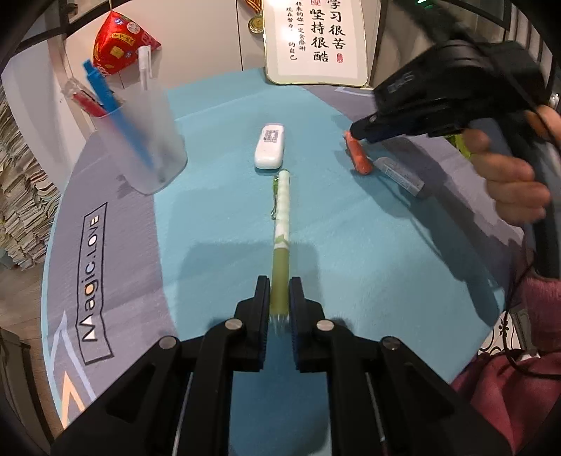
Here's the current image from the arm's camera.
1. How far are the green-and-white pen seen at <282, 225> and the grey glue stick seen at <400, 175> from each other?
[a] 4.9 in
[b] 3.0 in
[a] 4.9 in
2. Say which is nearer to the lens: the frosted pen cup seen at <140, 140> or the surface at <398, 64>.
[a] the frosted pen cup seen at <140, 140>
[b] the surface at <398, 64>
[a] the frosted pen cup seen at <140, 140>
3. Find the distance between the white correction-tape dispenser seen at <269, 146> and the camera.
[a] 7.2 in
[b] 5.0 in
[a] 7.2 in
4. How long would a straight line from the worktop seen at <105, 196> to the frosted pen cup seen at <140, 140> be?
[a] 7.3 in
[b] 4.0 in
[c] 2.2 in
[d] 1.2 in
[b] 4.0 in
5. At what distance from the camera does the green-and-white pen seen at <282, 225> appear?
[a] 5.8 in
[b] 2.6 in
[a] 5.8 in
